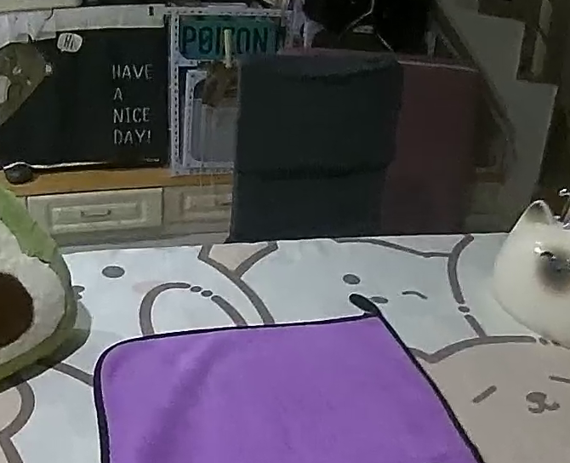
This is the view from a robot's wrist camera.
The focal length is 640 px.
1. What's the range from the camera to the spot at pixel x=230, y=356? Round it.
0.6 m.
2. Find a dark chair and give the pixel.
x=313, y=143
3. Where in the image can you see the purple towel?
x=270, y=449
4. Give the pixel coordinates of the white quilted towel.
The camera can't see the white quilted towel from here.
